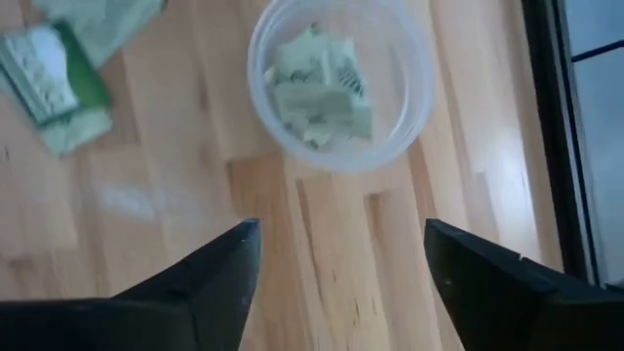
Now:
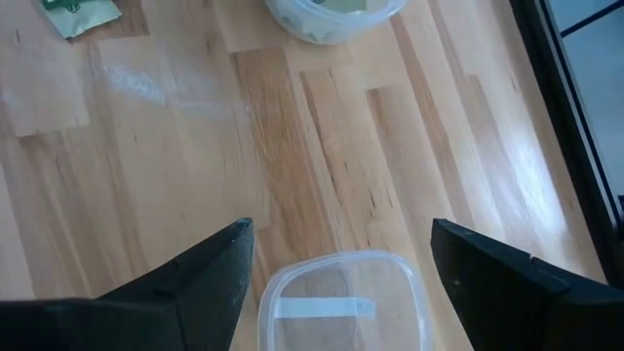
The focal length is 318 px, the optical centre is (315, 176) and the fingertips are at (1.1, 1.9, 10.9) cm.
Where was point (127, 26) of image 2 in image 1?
[119, 138]
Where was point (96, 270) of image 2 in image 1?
out of view
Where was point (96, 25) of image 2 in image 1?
[87, 141]
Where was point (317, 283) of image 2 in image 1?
out of view
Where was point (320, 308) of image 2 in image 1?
out of view
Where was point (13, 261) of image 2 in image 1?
out of view
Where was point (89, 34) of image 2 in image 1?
[79, 150]
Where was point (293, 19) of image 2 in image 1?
[296, 125]
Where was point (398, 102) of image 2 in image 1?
[396, 206]
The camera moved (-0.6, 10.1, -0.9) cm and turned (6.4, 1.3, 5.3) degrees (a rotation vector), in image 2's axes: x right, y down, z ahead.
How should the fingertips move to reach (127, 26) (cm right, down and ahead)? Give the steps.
Match in image 1: (119, 138)
Lens distortion: small
With the camera's turn undone = (119, 138) rotated by (-6.4, -1.3, -5.3) degrees = (109, 192)
Shift in y = 192 − 26 = 166 px
Pixels from centre = 192 − 176 = 16 px
Depth = (focal length × move down − pixels from centre × move ahead) ÷ shift = (318 × 10.1 − 16 × (-0.9)) ÷ 166 = (3211.8 − (-14.4)) ÷ 166 = 3226.2 ÷ 166 = 19.4 cm
Right of the camera ≈ -11.6 cm
Down from the camera ≈ -9.3 cm
From the fingertips = (right, down, depth) − fingertips = (-11.6, -9.3, 19.4) − (1.1, 1.9, 10.9) = (-12.7, -11.2, 8.5) cm
Is that point where the fingertips would close? no
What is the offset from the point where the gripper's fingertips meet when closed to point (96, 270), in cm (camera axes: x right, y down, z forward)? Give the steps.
Match in image 1: out of view, so can't triangulate
Depth by eye ≈ 17.1 cm
Right of the camera = (x − centre x) × depth ÷ focal length = (96 − 315) × 17.1 ÷ 318 = -11.8 cm
Down from the camera = (y − centre y) × depth ÷ focal length = (270 − 176) × 17.1 ÷ 318 = 5.1 cm
From the fingertips = (right, down, depth) − fingertips = (-11.8, 5.1, 17.1) − (1.1, 1.9, 10.9) = (-12.9, 3.2, 6.2) cm
Is that point where the fingertips would close? no
